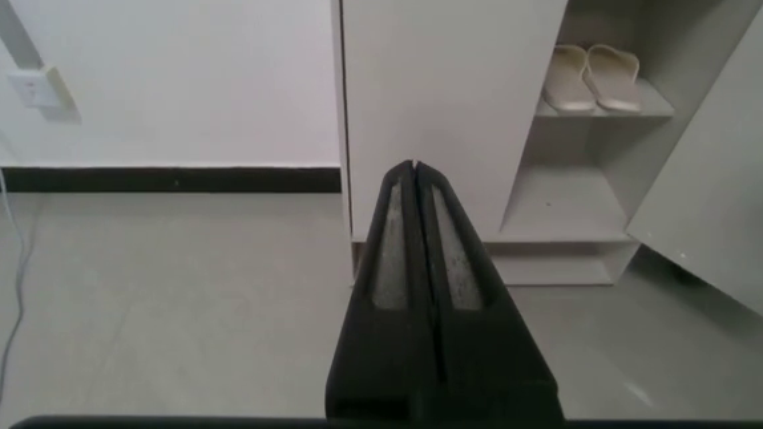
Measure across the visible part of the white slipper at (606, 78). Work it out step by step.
True span ≈ 9.2 cm
Opposite edges: (584, 78), (636, 78)
Apparent span = 636 − 584 = 52 px
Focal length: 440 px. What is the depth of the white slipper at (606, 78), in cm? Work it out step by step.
Distance from the camera = focal length × true span ÷ apparent span = 440 × 9.2 ÷ 52 = 77.8 cm
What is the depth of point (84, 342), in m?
0.832
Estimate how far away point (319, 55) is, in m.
0.870
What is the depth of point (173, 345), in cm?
83.1
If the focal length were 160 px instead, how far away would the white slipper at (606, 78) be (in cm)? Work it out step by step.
Distance from the camera = focal length × true span ÷ apparent span = 160 × 9.2 ÷ 52 = 28.3 cm
